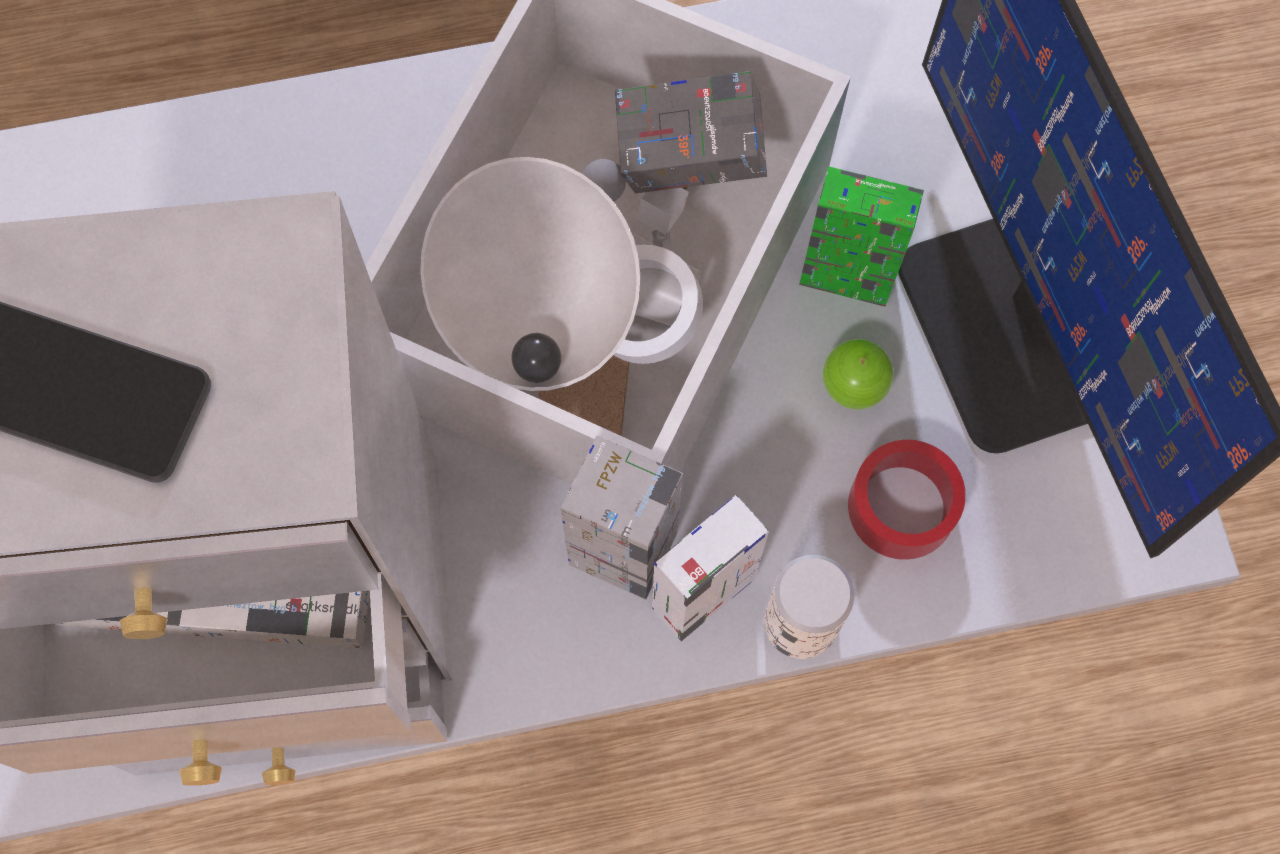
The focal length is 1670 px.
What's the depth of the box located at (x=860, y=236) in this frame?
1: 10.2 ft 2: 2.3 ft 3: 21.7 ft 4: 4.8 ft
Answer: 4
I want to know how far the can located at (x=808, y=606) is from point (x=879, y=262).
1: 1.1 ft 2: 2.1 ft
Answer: 1
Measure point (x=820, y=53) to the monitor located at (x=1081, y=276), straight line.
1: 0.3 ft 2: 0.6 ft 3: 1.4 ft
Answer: 3
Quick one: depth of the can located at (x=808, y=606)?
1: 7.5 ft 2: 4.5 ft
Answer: 2
